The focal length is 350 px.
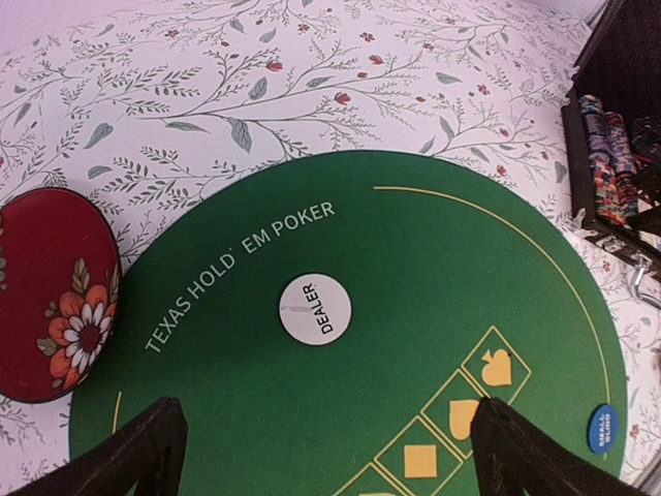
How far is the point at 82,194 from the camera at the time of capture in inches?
9.12

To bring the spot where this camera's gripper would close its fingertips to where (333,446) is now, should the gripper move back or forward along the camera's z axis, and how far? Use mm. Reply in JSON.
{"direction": "forward", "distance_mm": 107}

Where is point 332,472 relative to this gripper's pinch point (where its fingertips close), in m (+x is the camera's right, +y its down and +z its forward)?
(0.002, 0.096, 0.100)

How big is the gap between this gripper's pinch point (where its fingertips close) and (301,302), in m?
0.136

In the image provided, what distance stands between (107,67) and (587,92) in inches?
21.98

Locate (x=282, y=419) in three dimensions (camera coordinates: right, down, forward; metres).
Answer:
(-0.028, 0.111, 0.202)

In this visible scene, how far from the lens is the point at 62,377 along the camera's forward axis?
0.571 ft

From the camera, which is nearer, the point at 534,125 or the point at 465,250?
the point at 465,250

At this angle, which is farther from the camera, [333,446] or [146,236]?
[146,236]

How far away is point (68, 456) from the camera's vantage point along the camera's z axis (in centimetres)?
16.6

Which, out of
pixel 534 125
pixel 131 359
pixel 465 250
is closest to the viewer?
pixel 131 359

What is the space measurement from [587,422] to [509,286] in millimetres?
154

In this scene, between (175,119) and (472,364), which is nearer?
(472,364)

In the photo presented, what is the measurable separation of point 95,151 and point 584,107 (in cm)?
51.8

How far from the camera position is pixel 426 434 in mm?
211

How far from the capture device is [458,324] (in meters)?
0.241

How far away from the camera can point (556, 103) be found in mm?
366

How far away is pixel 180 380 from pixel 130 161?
173 mm

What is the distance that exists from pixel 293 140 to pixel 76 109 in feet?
0.700

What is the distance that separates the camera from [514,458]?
0.218ft

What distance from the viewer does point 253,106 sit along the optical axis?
11.12 inches

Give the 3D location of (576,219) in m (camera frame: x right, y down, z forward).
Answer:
(0.250, -0.024, 0.293)

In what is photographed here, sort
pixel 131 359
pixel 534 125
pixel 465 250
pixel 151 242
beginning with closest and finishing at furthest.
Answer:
pixel 131 359 → pixel 151 242 → pixel 465 250 → pixel 534 125

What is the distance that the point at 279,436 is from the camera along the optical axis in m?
0.198

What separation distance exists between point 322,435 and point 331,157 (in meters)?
0.204

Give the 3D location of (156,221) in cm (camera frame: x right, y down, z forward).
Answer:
(-12.4, -1.6, 23.5)

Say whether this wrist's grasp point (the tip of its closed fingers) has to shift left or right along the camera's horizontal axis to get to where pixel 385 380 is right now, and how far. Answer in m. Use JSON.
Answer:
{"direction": "right", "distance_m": 0.038}
